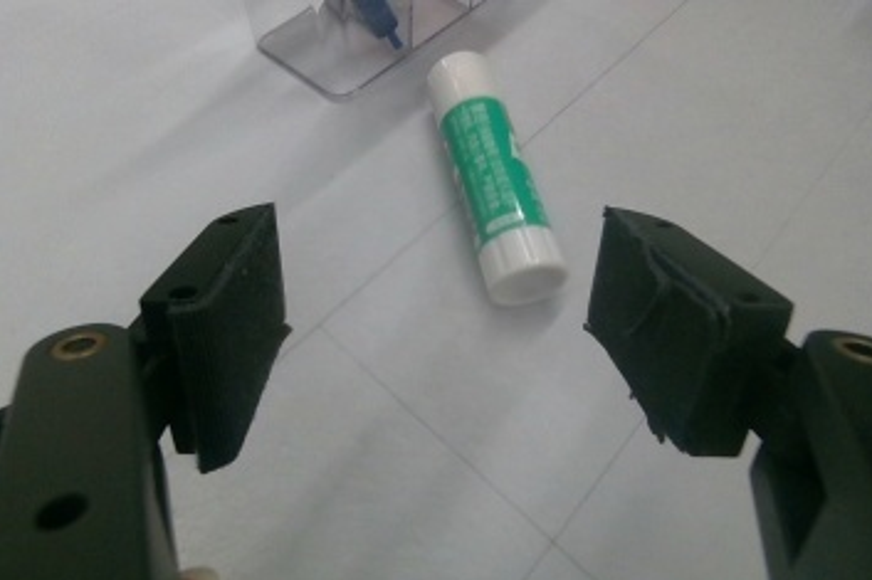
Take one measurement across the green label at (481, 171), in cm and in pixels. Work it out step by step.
Real size ≈ 2.1 cm
Opposite edges: (458, 179), (519, 159)
Size in the image = √((519 - 458)² + (179 - 159)²) = 64 px
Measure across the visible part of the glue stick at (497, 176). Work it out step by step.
Real size ≈ 2.2 cm
Opposite edges: (459, 189), (525, 167)
Size in the image = √((525 - 459)² + (189 - 167)²) = 70 px
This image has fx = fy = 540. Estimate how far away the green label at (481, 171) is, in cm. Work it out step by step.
Distance from the camera = focal length · real size / size in the image = 540 · 2.1 / 64 = 17.7 cm
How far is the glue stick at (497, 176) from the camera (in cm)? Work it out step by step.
Distance from the camera = focal length · real size / size in the image = 540 · 2.2 / 70 = 17.0 cm
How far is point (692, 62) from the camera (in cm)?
23.2
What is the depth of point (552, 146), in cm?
20.9
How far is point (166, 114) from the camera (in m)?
0.220
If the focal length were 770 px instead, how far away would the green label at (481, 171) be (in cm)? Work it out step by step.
Distance from the camera = focal length · real size / size in the image = 770 · 2.1 / 64 = 25.3 cm
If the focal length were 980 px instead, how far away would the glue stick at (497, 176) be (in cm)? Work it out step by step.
Distance from the camera = focal length · real size / size in the image = 980 · 2.2 / 70 = 30.8 cm
